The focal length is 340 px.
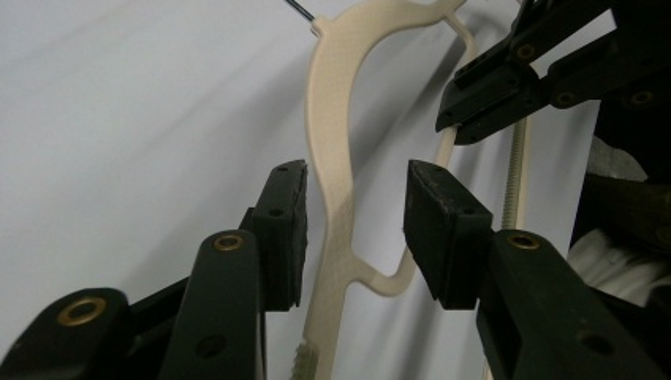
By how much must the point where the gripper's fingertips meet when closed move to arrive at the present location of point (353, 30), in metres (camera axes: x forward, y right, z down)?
(0.022, 0.002, -0.056)

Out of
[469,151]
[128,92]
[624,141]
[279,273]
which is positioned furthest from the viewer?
[624,141]

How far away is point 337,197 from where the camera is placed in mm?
102

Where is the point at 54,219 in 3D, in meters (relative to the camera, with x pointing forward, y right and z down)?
(0.138, -0.114, 0.012)

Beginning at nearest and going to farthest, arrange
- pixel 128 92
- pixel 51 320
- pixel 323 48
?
pixel 51 320 → pixel 323 48 → pixel 128 92

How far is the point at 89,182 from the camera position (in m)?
0.15

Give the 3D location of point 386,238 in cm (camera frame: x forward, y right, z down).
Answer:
(18.3, 2.7, 2.6)

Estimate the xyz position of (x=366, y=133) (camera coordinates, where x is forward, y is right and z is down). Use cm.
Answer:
(20.6, 1.8, -3.4)

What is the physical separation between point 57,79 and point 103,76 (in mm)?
19

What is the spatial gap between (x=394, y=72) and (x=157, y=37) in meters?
0.15

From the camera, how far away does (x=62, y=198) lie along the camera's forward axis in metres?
0.14

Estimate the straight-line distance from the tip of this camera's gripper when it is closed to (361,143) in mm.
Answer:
97

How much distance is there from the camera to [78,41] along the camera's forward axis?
171 millimetres

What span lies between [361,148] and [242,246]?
0.14 meters

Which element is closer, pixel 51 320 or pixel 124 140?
pixel 51 320

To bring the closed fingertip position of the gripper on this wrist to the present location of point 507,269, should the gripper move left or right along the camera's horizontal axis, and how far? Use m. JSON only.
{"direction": "right", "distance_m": 0.028}

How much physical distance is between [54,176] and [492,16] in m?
0.33

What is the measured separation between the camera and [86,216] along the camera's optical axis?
14.2cm

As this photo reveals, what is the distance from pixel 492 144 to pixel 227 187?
0.590 feet

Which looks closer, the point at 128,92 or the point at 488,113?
the point at 488,113

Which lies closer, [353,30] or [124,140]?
[353,30]

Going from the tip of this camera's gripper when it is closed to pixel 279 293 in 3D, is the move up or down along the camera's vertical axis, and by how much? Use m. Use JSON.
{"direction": "down", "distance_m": 0.029}

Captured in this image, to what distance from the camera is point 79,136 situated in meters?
0.15

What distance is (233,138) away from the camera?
0.18 meters

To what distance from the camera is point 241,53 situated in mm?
200

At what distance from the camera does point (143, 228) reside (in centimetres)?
14.7

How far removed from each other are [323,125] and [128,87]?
0.400 feet
